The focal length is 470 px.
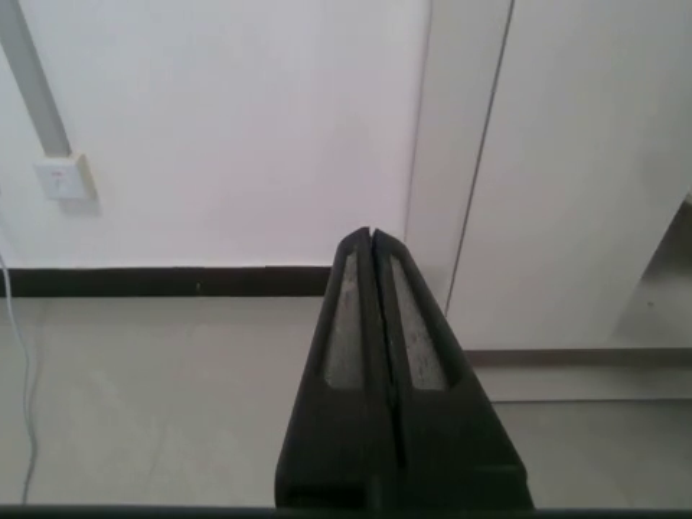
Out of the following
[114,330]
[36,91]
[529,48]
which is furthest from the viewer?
[114,330]

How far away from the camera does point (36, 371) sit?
0.655 m

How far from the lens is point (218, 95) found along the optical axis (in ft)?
1.925

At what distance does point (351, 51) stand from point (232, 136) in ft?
0.607

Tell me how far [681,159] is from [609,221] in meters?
0.076

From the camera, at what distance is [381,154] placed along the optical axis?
64.6 centimetres

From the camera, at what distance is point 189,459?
0.571m

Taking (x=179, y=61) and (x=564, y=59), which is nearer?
(x=564, y=59)

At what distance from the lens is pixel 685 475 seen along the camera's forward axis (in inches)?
23.00

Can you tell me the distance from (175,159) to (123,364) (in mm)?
303

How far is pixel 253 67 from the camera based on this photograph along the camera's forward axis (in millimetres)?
570

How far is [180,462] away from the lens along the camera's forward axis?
1.864 ft

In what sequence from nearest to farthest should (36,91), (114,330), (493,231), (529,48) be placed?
1. (529,48)
2. (493,231)
3. (36,91)
4. (114,330)

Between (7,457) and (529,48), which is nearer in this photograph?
(529,48)

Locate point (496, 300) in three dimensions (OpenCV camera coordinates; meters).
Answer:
(0.161, 0.044, 0.508)

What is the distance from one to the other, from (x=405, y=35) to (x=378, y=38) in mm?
32

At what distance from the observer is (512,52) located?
34.8 centimetres

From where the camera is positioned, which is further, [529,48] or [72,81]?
[72,81]

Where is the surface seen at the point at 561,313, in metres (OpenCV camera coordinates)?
(0.241, 0.060, 0.531)

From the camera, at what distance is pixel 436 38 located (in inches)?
19.64

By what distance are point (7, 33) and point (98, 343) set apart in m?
0.419

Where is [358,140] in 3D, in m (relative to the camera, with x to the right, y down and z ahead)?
(0.016, -0.159, 0.631)

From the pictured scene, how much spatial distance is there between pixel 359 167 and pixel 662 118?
0.356 metres
